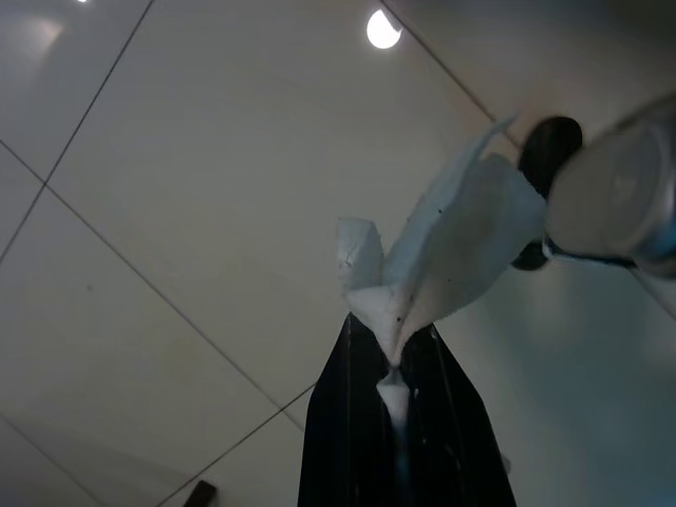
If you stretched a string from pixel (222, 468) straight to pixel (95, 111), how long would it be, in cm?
75.6 centimeters.
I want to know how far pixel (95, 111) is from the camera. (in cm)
78.9 centimeters.
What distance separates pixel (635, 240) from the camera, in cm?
26.2 centimeters.
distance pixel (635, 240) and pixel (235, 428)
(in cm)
83.5 centimeters.
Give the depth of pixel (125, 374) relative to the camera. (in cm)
91.8 centimeters.
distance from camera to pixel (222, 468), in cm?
91.0 centimeters.
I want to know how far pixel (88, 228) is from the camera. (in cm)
85.2 centimeters.
